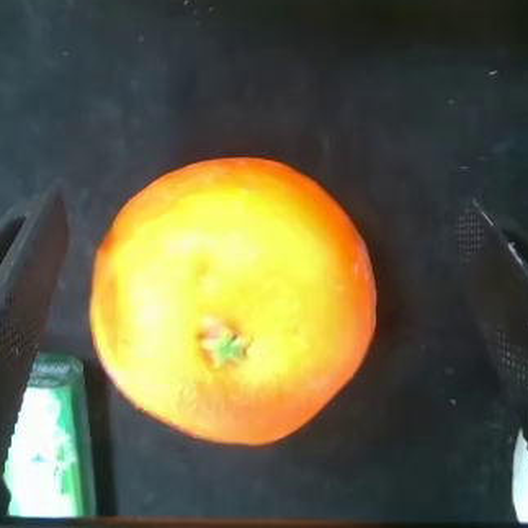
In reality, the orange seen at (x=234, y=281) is 68 mm wide.
